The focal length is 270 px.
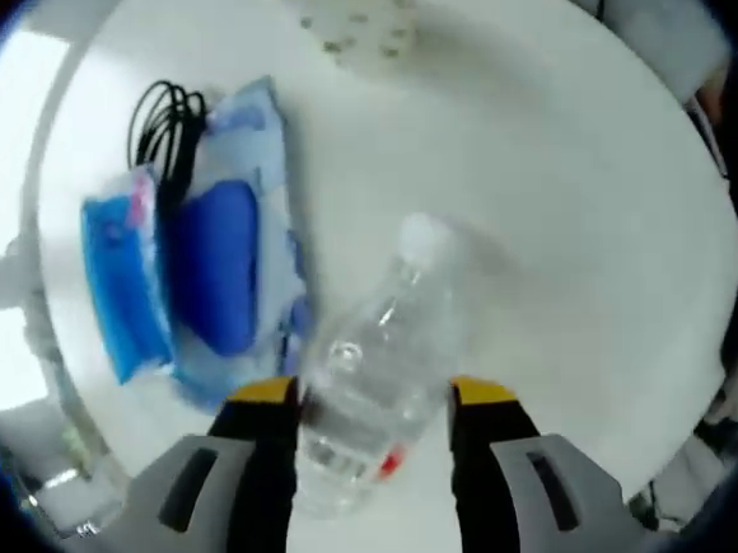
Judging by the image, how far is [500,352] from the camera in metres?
0.12

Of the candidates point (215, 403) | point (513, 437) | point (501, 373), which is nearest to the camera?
point (513, 437)

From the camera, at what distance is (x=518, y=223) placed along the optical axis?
11.6cm

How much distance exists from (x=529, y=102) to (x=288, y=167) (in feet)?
0.47

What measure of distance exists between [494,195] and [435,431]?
13.5 centimetres

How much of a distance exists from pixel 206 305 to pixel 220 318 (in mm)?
13

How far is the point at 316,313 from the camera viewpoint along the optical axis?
0.14 metres

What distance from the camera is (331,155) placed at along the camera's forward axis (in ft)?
0.44

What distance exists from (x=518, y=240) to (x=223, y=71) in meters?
0.24

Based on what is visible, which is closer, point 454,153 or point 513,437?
point 513,437

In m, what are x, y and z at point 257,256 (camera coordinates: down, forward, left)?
(-0.011, 0.143, 0.063)

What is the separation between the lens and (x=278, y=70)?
5.28 inches

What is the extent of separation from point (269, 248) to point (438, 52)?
150mm

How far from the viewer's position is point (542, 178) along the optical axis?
110 millimetres

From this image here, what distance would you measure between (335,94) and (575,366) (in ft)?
0.69

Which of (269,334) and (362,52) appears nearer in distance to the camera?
(362,52)

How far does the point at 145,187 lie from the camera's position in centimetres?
11.4

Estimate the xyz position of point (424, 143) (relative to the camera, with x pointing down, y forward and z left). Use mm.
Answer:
(-67, 122, -28)

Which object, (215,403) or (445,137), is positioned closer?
(445,137)

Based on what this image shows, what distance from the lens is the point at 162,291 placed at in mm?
118

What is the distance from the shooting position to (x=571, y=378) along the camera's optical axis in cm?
11.6

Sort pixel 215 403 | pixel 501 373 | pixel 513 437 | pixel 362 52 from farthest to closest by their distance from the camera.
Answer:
1. pixel 215 403
2. pixel 501 373
3. pixel 362 52
4. pixel 513 437

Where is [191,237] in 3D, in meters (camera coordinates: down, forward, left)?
(-0.024, 0.144, 0.113)
